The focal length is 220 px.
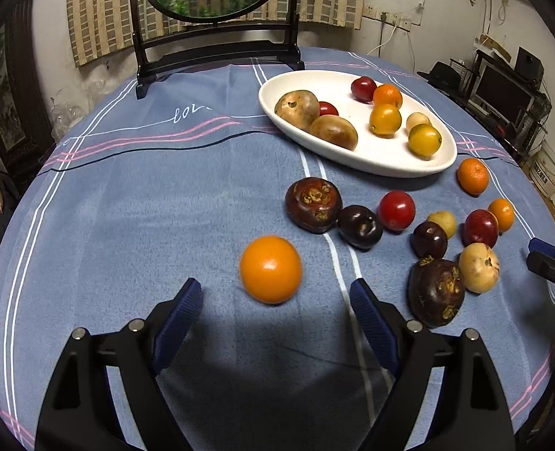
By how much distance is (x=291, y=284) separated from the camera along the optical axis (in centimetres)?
11.2

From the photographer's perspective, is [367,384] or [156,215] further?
[156,215]

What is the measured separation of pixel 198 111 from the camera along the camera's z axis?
9.24 inches

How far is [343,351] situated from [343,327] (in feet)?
0.048

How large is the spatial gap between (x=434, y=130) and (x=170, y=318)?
27.9 centimetres

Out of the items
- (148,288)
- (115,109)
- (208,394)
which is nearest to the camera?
(208,394)

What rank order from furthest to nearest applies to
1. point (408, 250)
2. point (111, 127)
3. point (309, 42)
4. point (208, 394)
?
point (309, 42), point (111, 127), point (408, 250), point (208, 394)

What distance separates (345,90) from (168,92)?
29.7cm

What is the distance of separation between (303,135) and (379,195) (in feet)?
0.270

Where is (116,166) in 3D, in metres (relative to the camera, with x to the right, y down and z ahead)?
(-0.174, -0.063, 0.189)

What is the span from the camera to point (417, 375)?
47mm

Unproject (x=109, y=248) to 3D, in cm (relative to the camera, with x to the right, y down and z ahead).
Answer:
(-13.0, 1.9, 13.8)

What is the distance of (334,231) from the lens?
0.512ft

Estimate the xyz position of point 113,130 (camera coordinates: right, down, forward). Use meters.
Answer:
(-0.236, -0.136, 0.236)

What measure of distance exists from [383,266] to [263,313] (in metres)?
0.085

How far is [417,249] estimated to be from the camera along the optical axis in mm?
138

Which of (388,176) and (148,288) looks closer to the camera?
(148,288)

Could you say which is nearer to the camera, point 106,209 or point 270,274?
point 270,274

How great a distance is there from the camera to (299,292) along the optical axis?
13.0 cm

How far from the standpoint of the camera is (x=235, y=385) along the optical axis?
0.096 metres

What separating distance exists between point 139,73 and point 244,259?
0.457 m

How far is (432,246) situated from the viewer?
12.8 cm

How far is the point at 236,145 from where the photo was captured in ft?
0.670
